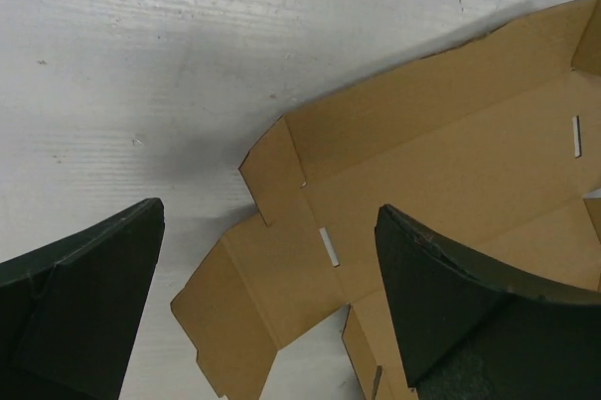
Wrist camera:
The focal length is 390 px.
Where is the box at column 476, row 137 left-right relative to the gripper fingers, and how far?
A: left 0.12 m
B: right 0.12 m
B
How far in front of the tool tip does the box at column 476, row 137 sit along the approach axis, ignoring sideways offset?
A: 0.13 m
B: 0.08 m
B
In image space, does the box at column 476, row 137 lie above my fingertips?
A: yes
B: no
A
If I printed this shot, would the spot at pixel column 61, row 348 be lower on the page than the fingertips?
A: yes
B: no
A
